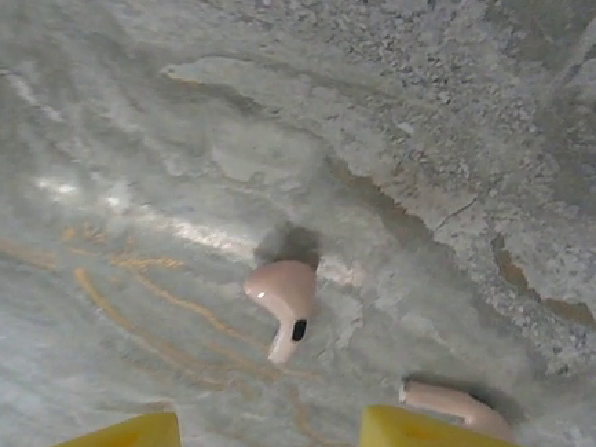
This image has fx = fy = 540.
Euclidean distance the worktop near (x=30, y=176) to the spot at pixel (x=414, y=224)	92 millimetres
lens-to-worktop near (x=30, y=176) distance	127 millimetres
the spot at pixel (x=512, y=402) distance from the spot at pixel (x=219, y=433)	84 millimetres
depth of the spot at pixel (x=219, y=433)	162 millimetres
